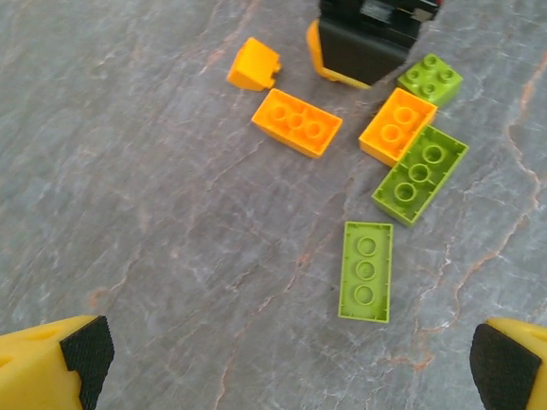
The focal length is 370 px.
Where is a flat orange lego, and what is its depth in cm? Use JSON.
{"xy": [397, 125], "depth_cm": 26.0}
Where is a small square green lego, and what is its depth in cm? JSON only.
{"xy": [431, 79], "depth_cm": 26.6}
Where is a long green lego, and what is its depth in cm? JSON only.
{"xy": [366, 271], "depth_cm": 24.8}
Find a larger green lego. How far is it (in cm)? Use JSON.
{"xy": [421, 172], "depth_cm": 25.3}
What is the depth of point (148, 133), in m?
0.34
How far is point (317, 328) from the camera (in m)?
0.26
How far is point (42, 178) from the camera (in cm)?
36.3
